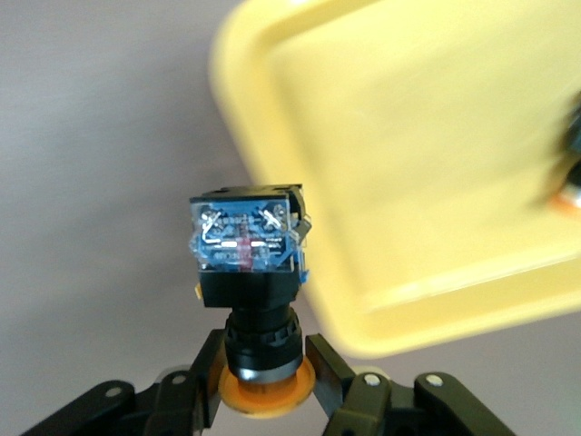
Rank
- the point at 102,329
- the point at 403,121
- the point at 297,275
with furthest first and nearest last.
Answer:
the point at 102,329, the point at 403,121, the point at 297,275

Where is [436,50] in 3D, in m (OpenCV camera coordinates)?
(0.084, -0.098, 0.203)

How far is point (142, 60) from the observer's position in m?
0.20

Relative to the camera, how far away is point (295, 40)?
19.9 centimetres

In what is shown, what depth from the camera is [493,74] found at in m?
0.21

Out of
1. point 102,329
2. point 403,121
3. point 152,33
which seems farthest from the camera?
point 102,329

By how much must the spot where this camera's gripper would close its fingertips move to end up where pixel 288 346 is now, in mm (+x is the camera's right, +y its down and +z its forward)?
(9, -17, -47)

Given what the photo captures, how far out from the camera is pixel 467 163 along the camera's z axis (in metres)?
0.24

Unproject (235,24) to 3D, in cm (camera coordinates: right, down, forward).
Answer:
(-2.9, -10.0, 18.0)

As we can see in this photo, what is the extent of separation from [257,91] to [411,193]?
128 millimetres

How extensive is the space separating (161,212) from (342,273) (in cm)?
14.5

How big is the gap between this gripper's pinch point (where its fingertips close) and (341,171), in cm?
12.8

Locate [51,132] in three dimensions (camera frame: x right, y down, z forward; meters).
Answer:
(-0.155, -0.056, 0.223)

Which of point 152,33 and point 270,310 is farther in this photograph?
point 152,33

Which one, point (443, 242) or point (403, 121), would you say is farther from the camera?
point (443, 242)

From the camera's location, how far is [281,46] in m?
0.20

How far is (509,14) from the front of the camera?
194 millimetres

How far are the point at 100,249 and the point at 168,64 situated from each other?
150 millimetres

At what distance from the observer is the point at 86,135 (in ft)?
0.73

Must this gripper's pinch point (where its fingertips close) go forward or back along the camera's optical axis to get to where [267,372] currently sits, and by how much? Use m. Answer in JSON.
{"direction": "back", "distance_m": 0.049}

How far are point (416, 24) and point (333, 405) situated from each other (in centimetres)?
19.9

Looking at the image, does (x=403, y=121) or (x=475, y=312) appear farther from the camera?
(x=475, y=312)

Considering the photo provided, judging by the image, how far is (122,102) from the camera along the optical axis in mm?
213

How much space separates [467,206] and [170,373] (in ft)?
0.73

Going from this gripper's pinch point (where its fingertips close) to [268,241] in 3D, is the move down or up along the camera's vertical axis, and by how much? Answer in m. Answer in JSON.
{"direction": "up", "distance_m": 0.053}

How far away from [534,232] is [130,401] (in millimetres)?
285

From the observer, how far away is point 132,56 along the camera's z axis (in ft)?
0.66
